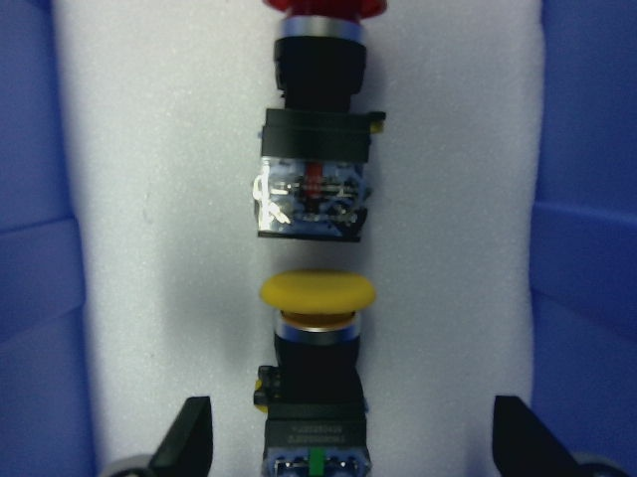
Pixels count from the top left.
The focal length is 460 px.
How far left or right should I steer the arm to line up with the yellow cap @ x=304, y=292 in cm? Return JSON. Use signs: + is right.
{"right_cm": -1.8}
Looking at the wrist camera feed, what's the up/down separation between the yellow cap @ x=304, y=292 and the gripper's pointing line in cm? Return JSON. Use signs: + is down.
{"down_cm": -4.0}
